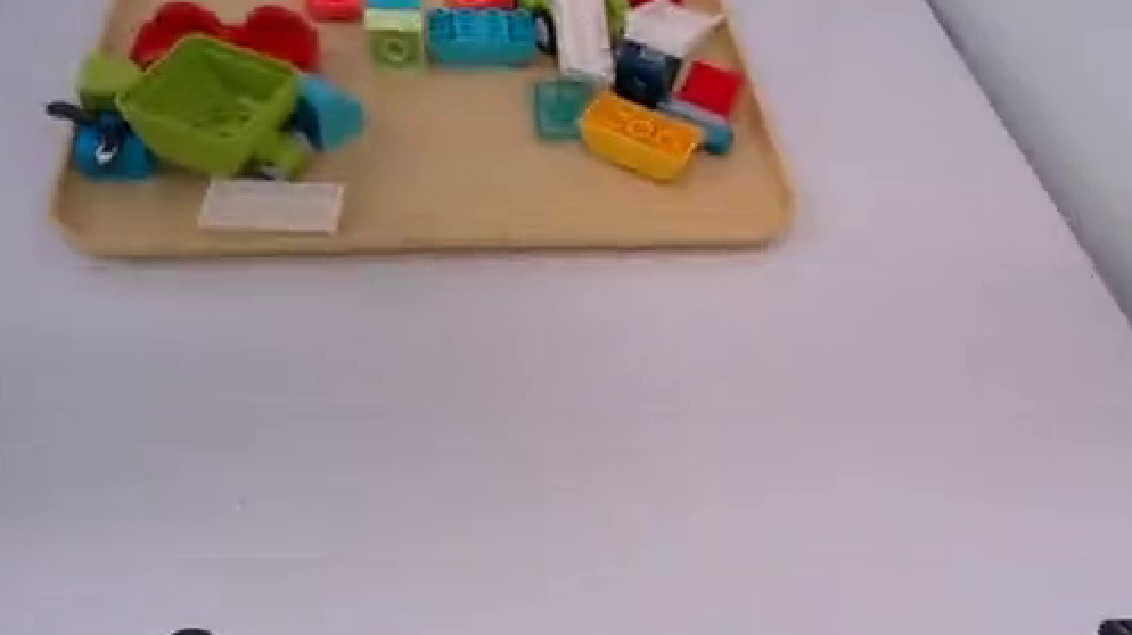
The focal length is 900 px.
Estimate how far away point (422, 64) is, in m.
0.54
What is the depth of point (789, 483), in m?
0.41
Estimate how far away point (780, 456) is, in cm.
41.9
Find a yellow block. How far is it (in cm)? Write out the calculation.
Position in the image: (632, 135)
Edges: (584, 116), (689, 159)
Apparent size = √((689 − 584)² + (159 − 116)²) = 113 px
True size ≈ 6.5 cm
Distance from the camera = focal length × true size / apparent size = 900 × 6.5 / 113 = 51.8 cm
